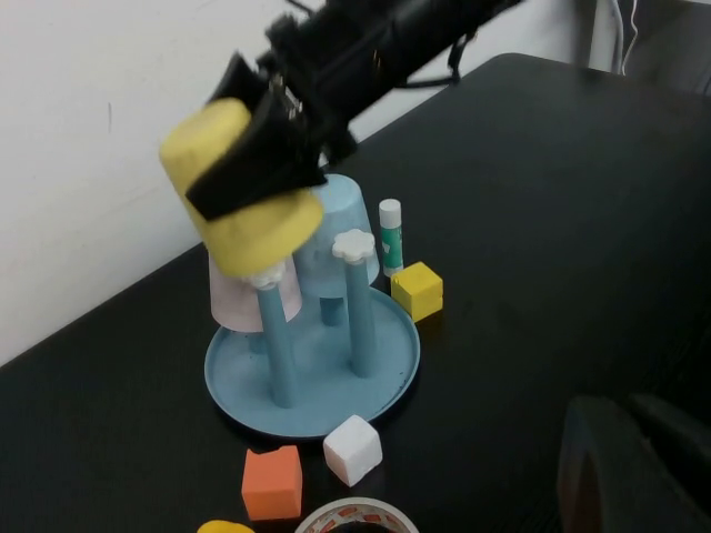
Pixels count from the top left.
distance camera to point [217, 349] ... 637 millimeters.
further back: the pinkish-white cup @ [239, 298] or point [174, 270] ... Point [174, 270].
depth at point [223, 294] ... 532 millimeters.
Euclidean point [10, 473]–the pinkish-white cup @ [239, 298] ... 233 millimeters.
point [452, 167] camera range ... 924 millimeters.
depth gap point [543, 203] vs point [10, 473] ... 289 millimeters.
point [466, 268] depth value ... 734 millimeters.
